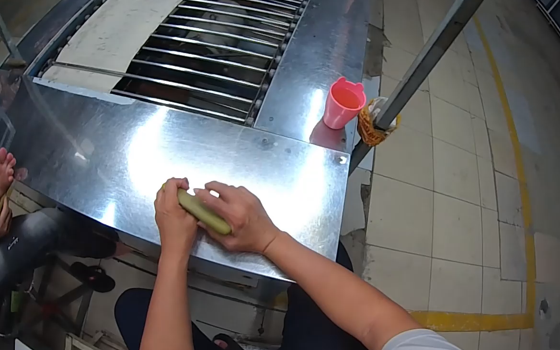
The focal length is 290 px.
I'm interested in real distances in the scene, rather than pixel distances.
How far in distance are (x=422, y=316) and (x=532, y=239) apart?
1.09 meters

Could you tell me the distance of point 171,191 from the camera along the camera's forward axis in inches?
19.04

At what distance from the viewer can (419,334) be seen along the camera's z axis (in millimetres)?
306

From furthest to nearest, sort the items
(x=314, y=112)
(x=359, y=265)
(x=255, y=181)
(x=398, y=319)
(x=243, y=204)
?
(x=359, y=265), (x=314, y=112), (x=255, y=181), (x=243, y=204), (x=398, y=319)

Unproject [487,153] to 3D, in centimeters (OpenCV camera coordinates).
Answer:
(146.8, -15.1, 171.2)

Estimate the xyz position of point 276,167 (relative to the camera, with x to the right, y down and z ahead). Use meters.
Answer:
(-0.007, -0.015, 0.611)

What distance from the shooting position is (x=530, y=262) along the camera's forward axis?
138.3 cm

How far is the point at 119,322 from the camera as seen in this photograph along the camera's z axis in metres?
0.54

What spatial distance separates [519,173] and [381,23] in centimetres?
166.1

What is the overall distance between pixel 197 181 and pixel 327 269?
0.30 metres

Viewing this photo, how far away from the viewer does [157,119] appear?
0.63m

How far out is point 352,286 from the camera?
1.344ft

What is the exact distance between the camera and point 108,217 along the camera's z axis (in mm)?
513

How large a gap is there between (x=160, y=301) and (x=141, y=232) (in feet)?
0.52

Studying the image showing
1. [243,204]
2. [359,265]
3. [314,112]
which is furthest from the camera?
[359,265]

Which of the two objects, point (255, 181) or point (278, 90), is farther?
point (278, 90)

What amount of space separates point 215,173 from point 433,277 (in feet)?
4.14

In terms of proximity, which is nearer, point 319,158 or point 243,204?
point 243,204

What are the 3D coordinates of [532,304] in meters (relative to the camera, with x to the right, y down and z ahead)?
(1.625, 0.894, 1.252)

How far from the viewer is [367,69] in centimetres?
183.8

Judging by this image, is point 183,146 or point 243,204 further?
point 183,146

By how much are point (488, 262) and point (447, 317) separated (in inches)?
18.10

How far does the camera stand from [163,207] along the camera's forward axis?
0.47m
